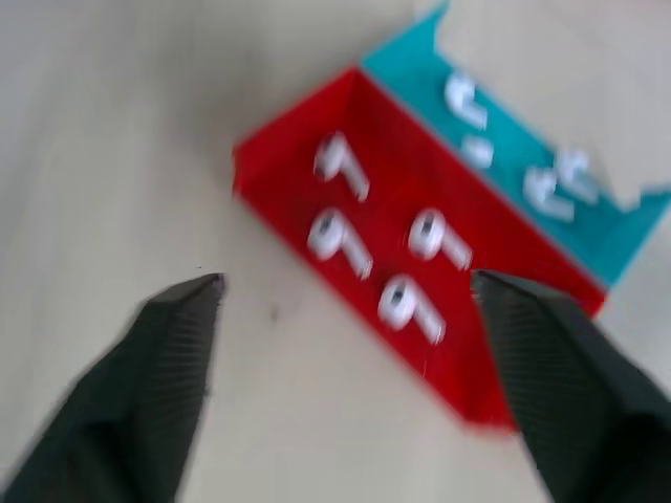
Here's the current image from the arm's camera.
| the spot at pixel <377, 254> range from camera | 8 inches |
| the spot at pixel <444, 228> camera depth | 9 inches |
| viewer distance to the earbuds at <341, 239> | 8 inches |
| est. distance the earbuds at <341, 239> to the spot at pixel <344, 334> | 2 inches |
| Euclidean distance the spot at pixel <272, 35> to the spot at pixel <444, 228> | 6 inches |
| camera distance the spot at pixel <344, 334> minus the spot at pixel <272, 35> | -2 inches |
